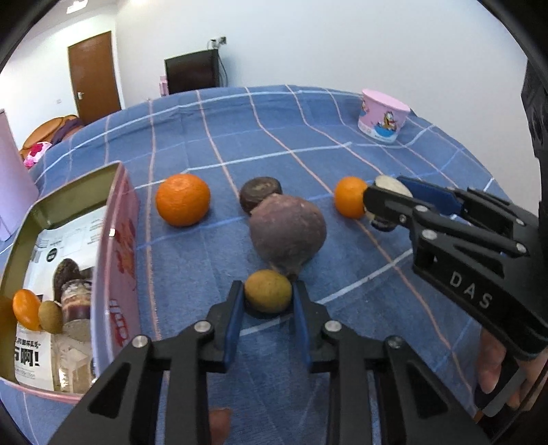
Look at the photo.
If this camera image were flipped horizontally twice, which side of the purple-brown fruit located at column 288, row 230 would the pink cup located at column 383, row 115 be on: left or right?
Right.
Does a band rising from the image's bottom edge touch the round yellow-green fruit located at column 267, row 289 before it touches the pink cup?
Yes.
Consider two claims. First: the round yellow-green fruit located at column 267, row 289 is farther from the lens than the pink cup. Second: the pink cup is farther from the lens than the round yellow-green fruit located at column 267, row 289. Which one is wrong, the second claim or the first claim?
The first claim.
To swap the pink cup and the purple-brown fruit located at column 288, row 230, which way should someone at the camera slide the purple-brown fruit located at column 288, row 230, left or right?
Right.
If someone wrongly assumed the pink cup and the purple-brown fruit located at column 288, row 230 were equally far from the camera, would they underestimate or overestimate how big the pink cup is compared with the purple-brown fruit located at column 288, row 230?
Underestimate.
